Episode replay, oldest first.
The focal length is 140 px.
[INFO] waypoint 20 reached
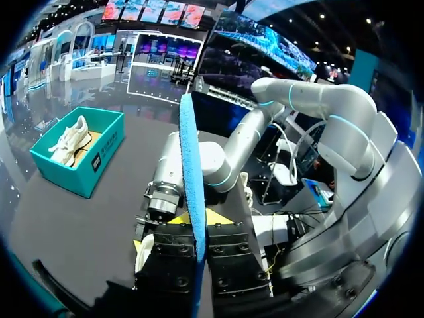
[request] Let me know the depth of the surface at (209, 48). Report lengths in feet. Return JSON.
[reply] {"value_ft": 5.6}
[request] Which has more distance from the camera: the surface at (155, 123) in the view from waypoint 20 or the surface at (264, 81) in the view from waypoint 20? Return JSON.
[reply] {"value": "surface at (155, 123) in the view from waypoint 20"}
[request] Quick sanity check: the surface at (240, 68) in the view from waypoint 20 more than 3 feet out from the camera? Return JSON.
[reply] {"value": true}
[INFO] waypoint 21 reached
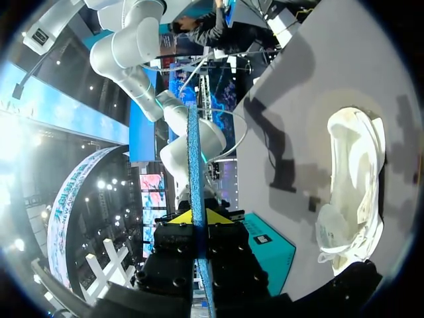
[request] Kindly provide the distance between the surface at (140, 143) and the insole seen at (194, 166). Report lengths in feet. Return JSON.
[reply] {"value_ft": 7.7}
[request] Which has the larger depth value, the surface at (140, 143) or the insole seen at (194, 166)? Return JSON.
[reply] {"value": "surface at (140, 143)"}
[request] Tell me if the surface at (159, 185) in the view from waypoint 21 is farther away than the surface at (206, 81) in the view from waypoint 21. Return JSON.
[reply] {"value": true}
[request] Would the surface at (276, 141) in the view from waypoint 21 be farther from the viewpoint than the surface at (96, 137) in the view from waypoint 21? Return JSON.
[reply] {"value": false}
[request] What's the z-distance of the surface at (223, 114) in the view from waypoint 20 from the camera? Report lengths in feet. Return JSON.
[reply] {"value_ft": 7.2}
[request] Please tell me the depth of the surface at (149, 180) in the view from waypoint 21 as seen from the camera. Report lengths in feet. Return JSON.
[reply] {"value_ft": 20.8}
